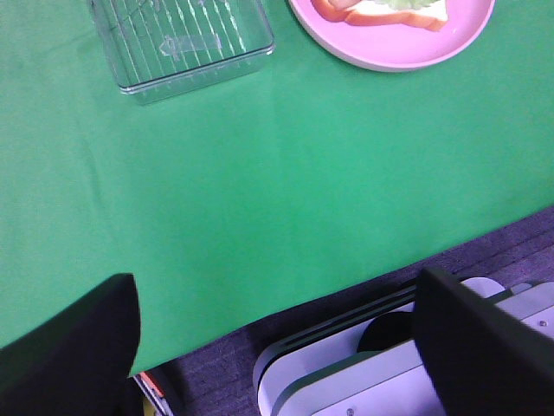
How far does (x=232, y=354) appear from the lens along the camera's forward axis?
961mm

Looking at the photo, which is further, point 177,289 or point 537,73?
point 537,73

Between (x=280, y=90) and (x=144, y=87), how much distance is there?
126 millimetres

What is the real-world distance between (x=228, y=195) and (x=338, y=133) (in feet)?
0.39

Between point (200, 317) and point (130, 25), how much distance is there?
26.6cm

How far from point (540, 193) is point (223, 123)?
1.021 ft

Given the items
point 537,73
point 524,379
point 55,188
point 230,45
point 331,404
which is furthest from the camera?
point 331,404

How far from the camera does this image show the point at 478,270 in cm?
112.6

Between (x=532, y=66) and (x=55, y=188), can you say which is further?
(x=532, y=66)

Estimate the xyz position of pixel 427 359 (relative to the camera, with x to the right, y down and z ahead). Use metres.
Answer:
(0.040, 0.044, 0.113)

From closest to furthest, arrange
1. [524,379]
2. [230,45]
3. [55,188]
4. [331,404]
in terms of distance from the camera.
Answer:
[524,379] < [55,188] < [230,45] < [331,404]

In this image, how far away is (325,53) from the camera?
0.41 metres

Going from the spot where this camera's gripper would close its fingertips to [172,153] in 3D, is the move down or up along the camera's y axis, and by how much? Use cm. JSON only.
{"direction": "up", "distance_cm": 6.3}

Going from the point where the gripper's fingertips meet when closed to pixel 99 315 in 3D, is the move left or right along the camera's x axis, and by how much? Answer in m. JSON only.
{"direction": "left", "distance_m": 0.039}

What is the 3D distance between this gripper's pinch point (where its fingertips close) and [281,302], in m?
0.26

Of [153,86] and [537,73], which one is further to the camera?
[537,73]

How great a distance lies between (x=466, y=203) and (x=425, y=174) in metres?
0.05

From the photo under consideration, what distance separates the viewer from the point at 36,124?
36.6cm

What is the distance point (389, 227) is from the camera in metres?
0.39

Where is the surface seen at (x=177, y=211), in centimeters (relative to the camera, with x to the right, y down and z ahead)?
(-8.5, 2.0, 36.9)

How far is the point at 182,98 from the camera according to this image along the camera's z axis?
0.39 metres

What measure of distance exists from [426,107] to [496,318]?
1.168 ft

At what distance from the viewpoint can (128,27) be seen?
38.8 centimetres

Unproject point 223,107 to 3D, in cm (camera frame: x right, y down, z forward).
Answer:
(-4.7, -7.5, 39.0)

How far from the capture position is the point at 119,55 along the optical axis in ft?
1.24

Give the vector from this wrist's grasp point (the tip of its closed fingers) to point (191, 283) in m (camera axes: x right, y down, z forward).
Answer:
(-0.070, 0.048, 0.240)

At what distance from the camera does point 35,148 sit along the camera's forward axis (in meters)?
0.36
